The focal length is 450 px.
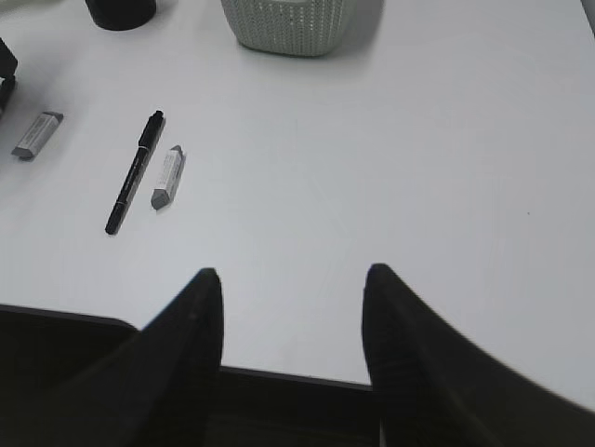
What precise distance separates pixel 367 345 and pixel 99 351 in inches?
11.33

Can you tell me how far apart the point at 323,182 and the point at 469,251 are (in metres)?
0.14

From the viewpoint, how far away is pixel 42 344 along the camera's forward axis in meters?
0.35

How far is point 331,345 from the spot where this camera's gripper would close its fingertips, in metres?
0.23

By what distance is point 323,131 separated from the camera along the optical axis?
1.471 feet

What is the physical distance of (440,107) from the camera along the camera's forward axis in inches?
18.28

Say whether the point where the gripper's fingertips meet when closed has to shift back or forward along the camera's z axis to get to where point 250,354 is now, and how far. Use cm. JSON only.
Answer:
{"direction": "forward", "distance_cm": 20.9}

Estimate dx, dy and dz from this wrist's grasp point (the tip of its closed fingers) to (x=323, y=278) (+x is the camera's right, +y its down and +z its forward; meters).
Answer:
(0.020, 0.032, 0.240)

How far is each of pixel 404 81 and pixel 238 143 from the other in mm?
191

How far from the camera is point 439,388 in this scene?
69 millimetres

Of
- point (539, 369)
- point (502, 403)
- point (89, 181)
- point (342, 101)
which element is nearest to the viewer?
point (502, 403)

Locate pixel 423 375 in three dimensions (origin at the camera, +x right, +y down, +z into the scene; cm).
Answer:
(2.1, 2.8, 7.6)

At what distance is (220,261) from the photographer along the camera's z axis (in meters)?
0.37

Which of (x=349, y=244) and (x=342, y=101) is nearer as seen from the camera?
(x=349, y=244)

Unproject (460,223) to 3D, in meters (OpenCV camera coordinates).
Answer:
(0.137, 0.015, 0.388)

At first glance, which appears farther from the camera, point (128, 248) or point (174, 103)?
point (174, 103)

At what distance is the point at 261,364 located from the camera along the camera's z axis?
32.6 cm

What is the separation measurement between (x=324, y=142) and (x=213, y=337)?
1.145ft

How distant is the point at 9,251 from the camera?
0.38 metres

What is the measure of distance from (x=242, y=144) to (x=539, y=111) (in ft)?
0.98

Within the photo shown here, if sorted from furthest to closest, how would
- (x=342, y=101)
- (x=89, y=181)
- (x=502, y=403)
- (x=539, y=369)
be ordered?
1. (x=342, y=101)
2. (x=89, y=181)
3. (x=539, y=369)
4. (x=502, y=403)

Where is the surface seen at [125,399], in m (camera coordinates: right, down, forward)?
(-0.025, 0.027, 0.065)

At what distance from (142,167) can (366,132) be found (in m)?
0.21

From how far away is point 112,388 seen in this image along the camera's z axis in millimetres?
68

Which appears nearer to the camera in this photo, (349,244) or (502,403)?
(502,403)

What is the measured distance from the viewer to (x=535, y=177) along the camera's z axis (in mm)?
415

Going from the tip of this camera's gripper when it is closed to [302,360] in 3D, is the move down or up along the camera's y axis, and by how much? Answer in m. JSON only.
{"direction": "down", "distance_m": 0.085}
